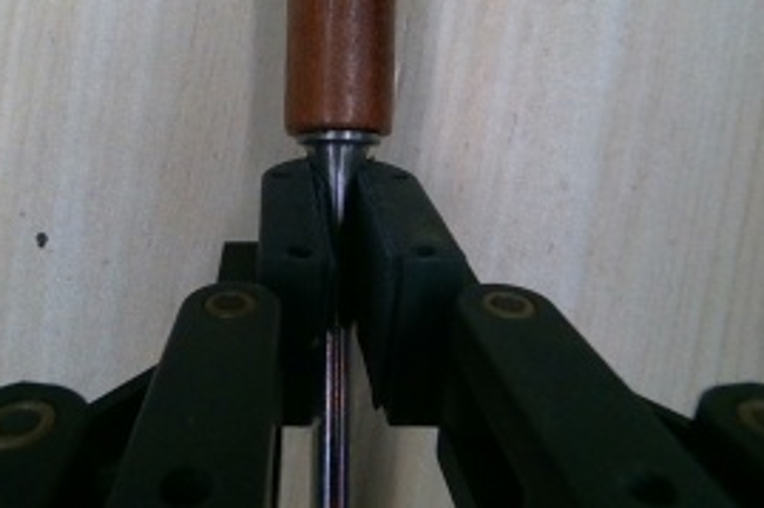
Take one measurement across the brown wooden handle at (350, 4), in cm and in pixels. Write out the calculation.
Real size ≈ 1.6 cm
Endpoints: (290, 3), (392, 5)
Apparent size = √((392 - 290)² + (5 - 3)²) = 102 px
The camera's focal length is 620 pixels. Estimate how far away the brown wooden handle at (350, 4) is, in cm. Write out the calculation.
Depth = focal length · real size / apparent size = 620 · 1.6 / 102 = 9.7 cm
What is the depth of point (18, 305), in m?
0.121
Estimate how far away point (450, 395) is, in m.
0.080
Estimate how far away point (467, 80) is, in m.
0.117
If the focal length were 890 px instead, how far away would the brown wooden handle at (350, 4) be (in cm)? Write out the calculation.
Depth = focal length · real size / apparent size = 890 · 1.6 / 102 = 14.0 cm
